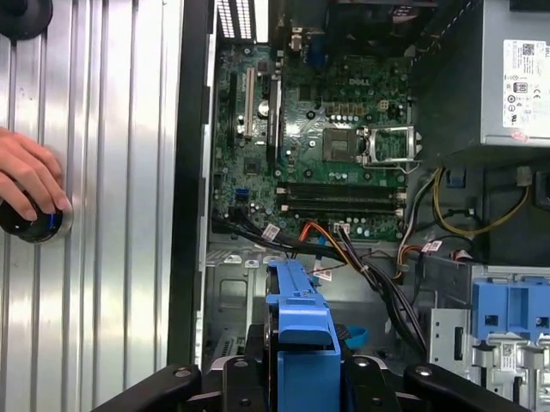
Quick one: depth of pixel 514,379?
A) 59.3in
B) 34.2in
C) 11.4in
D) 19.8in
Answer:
C) 11.4in
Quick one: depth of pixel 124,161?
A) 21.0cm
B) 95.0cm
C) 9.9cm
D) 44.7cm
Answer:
D) 44.7cm
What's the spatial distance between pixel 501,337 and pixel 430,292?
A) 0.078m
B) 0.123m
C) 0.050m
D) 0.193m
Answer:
A) 0.078m
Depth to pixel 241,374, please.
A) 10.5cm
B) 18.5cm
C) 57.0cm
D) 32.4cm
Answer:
A) 10.5cm
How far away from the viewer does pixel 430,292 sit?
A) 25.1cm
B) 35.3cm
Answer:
B) 35.3cm
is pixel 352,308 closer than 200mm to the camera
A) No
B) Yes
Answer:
A) No
